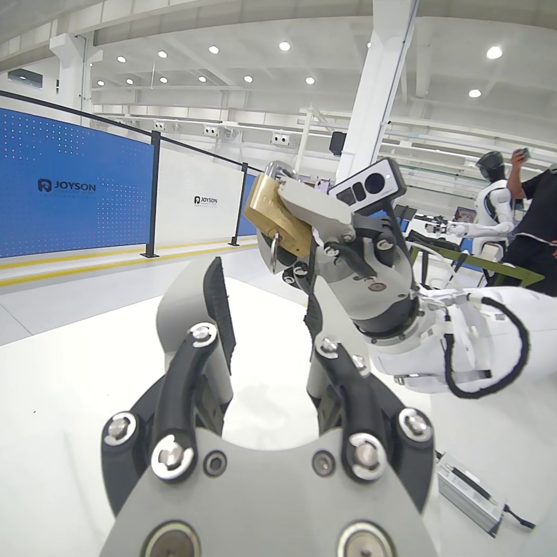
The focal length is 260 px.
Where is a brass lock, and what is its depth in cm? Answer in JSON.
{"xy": [267, 212], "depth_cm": 13.5}
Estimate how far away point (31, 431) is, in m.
0.250
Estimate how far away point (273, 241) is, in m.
0.146
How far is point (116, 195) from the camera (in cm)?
210.4
